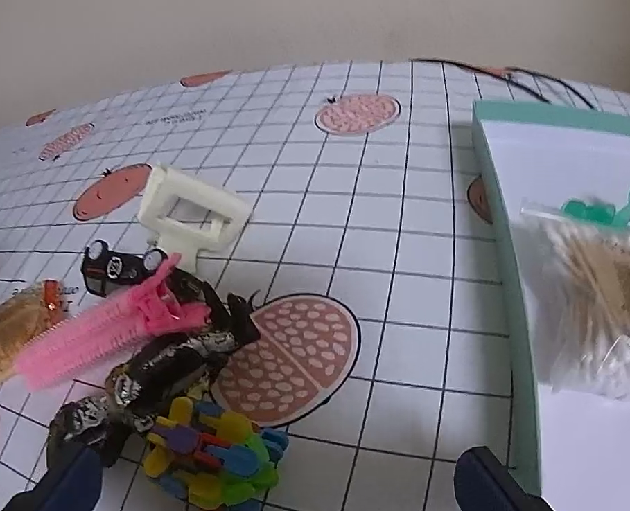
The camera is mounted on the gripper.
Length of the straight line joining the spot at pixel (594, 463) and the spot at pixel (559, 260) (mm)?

Just about 81 mm.

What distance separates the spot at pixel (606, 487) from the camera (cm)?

Estimated at 11.5 cm.

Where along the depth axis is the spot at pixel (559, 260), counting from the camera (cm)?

It's roughly 15.2 cm from the lens.

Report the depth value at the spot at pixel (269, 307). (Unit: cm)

20.1 cm or so.

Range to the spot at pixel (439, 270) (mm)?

Around 202 mm.

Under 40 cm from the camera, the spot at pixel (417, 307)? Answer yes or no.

Yes.

